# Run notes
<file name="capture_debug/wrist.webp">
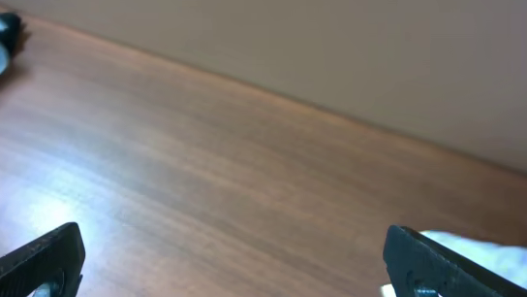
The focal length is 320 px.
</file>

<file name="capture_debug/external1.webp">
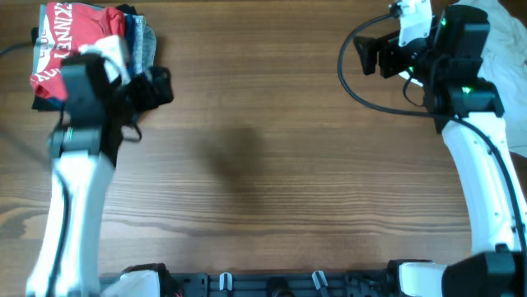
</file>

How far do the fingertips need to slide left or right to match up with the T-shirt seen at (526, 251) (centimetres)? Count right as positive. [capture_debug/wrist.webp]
32.3
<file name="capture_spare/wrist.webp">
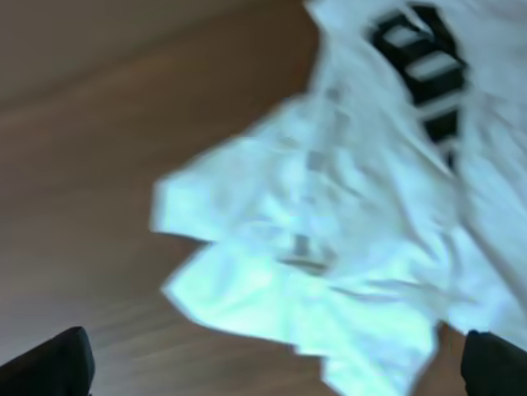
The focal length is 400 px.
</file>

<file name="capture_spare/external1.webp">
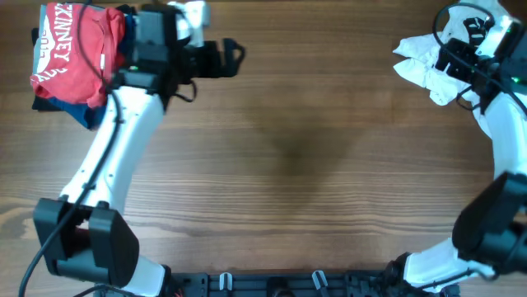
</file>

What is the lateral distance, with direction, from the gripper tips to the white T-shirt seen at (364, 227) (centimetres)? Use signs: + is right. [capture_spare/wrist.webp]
4.9
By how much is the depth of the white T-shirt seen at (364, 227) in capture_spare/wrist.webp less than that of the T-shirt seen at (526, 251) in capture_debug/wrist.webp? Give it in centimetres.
9.7
